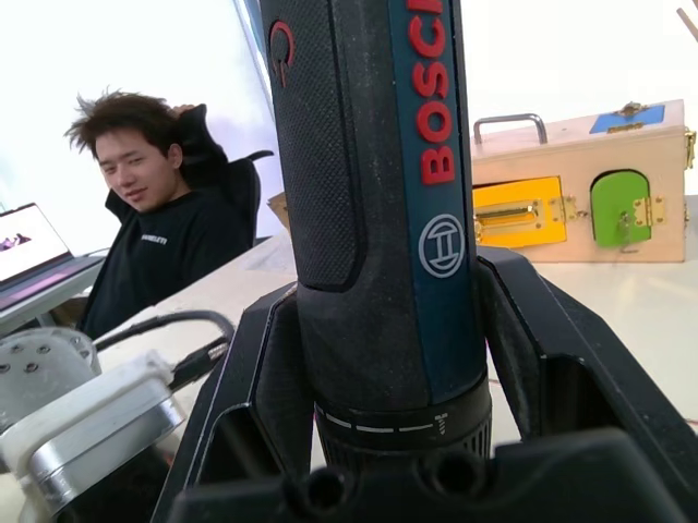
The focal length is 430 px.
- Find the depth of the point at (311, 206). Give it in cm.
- 7.1 cm.
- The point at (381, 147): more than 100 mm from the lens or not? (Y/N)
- N.
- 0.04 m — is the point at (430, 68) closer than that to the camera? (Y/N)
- N.
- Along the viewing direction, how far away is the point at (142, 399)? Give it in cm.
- 14.1 cm.
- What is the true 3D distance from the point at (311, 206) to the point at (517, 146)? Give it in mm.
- 387 mm.
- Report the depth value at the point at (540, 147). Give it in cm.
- 38.7 cm.
